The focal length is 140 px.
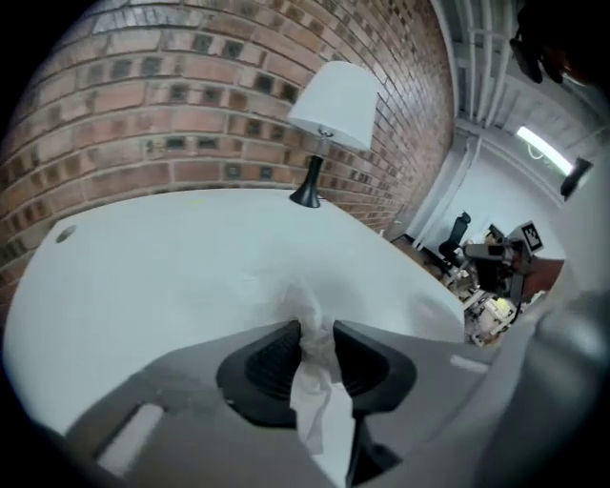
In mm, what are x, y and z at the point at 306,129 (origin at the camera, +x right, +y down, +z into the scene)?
(-5, -330, 328)

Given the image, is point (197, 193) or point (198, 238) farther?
point (197, 193)

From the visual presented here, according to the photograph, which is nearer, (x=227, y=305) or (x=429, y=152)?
(x=227, y=305)

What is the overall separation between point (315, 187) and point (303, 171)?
5.36 inches

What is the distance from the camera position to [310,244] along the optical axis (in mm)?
252

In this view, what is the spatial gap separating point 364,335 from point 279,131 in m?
0.480

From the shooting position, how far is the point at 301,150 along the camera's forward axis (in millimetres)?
417

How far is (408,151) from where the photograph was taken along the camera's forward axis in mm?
824

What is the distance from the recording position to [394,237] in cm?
215.2

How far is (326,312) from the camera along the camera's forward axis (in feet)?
0.511

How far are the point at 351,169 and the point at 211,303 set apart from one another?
2.349 ft

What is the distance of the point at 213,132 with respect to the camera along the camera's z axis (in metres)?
0.246

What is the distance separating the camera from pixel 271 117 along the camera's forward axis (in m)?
0.297

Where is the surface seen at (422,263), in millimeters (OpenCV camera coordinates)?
(1901, 242, 2017)

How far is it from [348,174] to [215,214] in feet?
1.976

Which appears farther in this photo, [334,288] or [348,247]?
[348,247]

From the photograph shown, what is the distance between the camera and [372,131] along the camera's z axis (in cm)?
26.7
